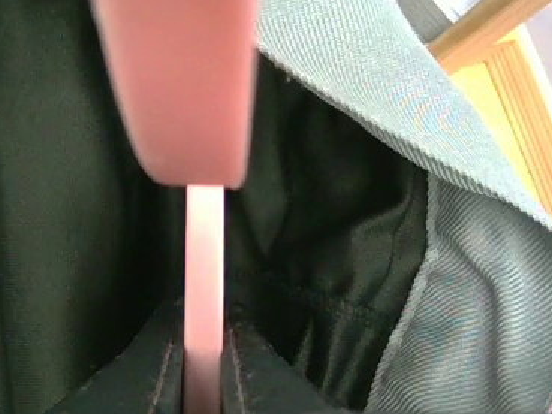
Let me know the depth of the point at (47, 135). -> About 14.6 centimetres.
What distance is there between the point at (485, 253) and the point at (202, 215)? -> Looks like 6.9 centimetres.
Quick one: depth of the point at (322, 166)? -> Its depth is about 17.9 centimetres.
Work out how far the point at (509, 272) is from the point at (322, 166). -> Somewhere around 5.8 centimetres.
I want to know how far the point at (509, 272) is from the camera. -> Approximately 14.2 centimetres.
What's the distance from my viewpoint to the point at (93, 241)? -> The depth is 14.9 centimetres.
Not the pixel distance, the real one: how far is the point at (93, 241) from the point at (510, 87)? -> approx 56.6 centimetres
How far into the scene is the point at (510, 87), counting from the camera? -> About 63.6 centimetres.
